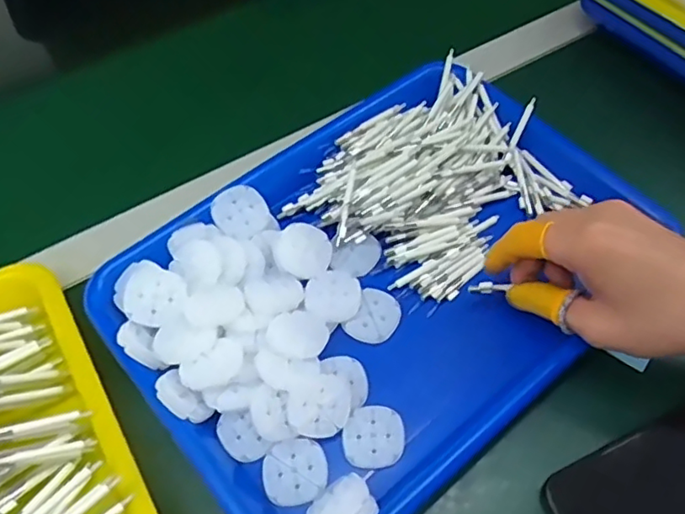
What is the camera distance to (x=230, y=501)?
314mm

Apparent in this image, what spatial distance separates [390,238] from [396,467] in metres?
0.155

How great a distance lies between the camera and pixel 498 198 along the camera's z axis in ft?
1.375

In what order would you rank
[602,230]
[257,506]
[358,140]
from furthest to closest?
[358,140]
[257,506]
[602,230]

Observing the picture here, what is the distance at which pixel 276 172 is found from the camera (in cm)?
44.3

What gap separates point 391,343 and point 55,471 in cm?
20.6

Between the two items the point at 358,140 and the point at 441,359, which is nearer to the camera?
the point at 441,359

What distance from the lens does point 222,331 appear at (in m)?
0.365

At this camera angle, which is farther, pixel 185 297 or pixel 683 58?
pixel 683 58

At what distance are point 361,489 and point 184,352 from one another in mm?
129

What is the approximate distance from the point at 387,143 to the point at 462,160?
0.056 m

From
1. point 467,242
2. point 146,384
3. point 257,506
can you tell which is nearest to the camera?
point 257,506

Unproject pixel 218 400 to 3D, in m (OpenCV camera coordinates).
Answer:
(-0.070, 0.082, 0.342)

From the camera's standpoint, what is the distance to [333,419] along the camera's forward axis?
13.30 inches

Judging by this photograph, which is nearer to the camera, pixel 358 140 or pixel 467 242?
pixel 467 242

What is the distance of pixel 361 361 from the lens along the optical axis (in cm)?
36.6

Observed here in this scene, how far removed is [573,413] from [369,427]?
120 mm

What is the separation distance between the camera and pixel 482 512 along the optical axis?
1.039 ft

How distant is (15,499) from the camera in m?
0.335

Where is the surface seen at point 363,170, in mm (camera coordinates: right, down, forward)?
(16, -61, 423)

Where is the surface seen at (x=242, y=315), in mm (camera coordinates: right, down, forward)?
(-60, 37, 370)

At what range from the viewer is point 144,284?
0.380m

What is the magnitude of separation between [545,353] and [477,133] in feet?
0.612
